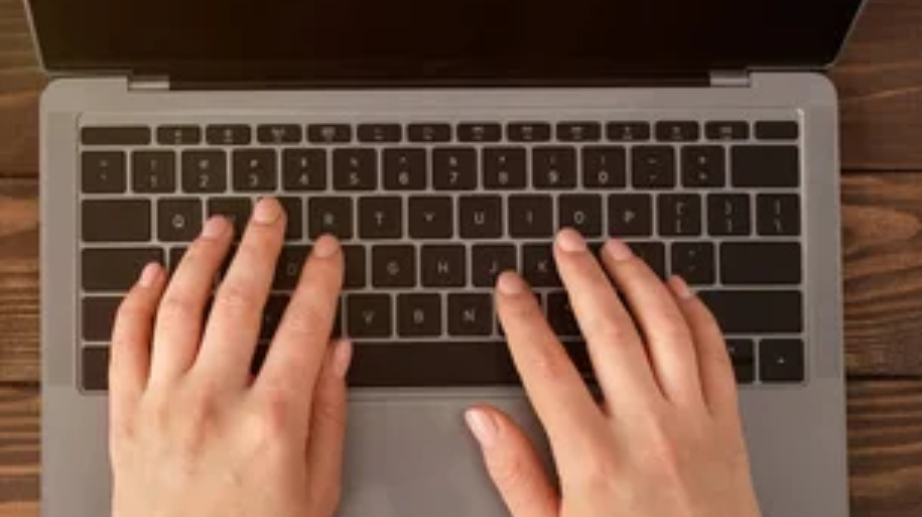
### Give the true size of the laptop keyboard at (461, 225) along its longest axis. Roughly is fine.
The estimated length of the laptop keyboard at (461, 225) is 0.27 m.

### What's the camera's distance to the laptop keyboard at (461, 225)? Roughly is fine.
Looking through the camera, the laptop keyboard at (461, 225) is about 0.68 m away.

